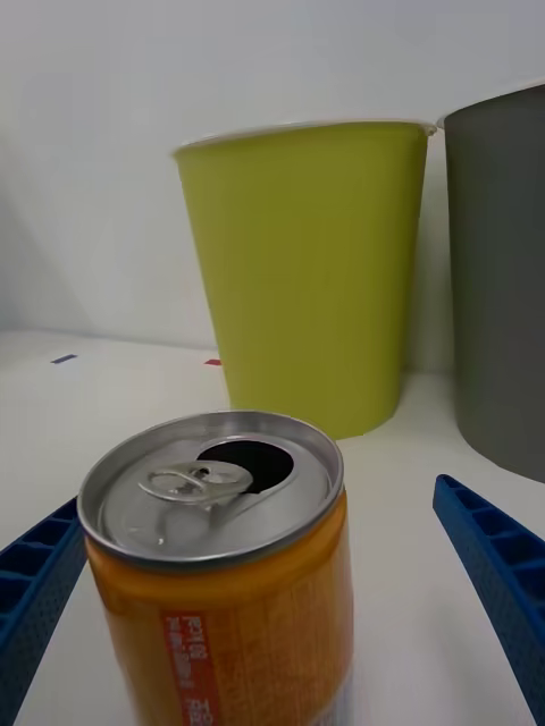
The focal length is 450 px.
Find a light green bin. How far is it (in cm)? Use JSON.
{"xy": [307, 266], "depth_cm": 30.5}
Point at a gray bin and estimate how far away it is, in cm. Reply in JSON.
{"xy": [496, 162], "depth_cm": 23.9}
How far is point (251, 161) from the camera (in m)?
0.278
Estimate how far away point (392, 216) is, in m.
0.305
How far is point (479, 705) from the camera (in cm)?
16.7
